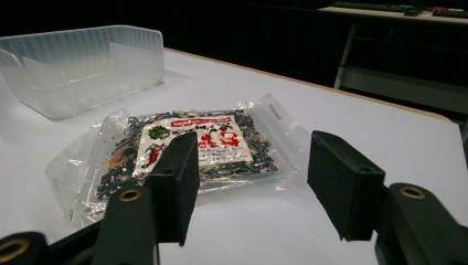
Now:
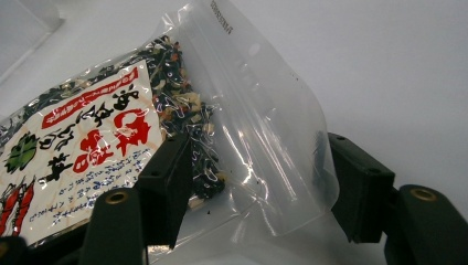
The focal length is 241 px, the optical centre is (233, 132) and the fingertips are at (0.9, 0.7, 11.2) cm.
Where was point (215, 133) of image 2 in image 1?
[272, 151]
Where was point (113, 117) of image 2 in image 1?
[218, 132]
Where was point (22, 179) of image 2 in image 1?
[162, 143]
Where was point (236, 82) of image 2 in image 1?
[281, 139]
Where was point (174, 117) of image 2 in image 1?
[252, 141]
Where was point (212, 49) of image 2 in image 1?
[268, 123]
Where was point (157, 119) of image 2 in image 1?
[243, 140]
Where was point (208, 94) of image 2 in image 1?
[267, 139]
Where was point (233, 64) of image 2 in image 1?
[281, 131]
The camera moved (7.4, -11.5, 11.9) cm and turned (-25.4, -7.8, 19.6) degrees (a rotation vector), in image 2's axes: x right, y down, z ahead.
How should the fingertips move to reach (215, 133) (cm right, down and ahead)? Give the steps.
Same point in image 1: (272, 151)
Lens distortion: small
Without the rotation = (272, 151) rotated by (25.4, 7.8, -19.6) degrees = (296, 18)
Disparity in y = 18 − 133 = -115 px
Pixels from centre = 18 − 132 = -114 px
Depth = (focal length × move down − pixels from centre × move ahead) ÷ disparity = (241 × (-11.5) − (-114) × 11.9) ÷ (-115) = (-2771.5 − (-1356.6)) ÷ (-115) = -1414.9 ÷ (-115) = 12.3 cm
Right of the camera = (x − centre x) × depth ÷ focal length = (215 − 233) × 12.3 ÷ 241 = -0.9 cm
Down from the camera = (y − centre y) × depth ÷ focal length = (133 − 132) × 12.3 ÷ 241 = 0.1 cm
Offset = (right, down, depth) − fingertips = (-0.9, 0.1, 12.3) − (0.9, 0.7, 11.2) = (-1.8, -0.6, 1.1) cm
Between the fingers? maybe
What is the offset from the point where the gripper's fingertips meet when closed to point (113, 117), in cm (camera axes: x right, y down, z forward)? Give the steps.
Same point in image 1: (218, 132)
Lens distortion: small
Without the rotation = (218, 132) rotated by (25.4, 7.8, -19.6) degrees = (232, 20)
Disparity in x = 232 − 113 = 119 px
Pixels from centre = 232 − 233 = -1 px
Depth = (focal length × move right − pixels from centre × move ahead) ÷ disparity = (241 × 7.4 − (-1) × 11.9) ÷ 119 = (1783.4 − (-11.9)) ÷ 119 = 1795.3 ÷ 119 = 15.1 cm
Right of the camera = (x − centre x) × depth ÷ focal length = (113 − 233) × 15.1 ÷ 241 = -7.5 cm
Down from the camera = (y − centre y) × depth ÷ focal length = (117 − 132) × 15.1 ÷ 241 = -0.9 cm
Offset = (right, down, depth) − fingertips = (-7.5, -0.9, 15.1) − (0.9, 0.7, 11.2) = (-8.4, -1.6, 3.9) cm
Between the fingers? no
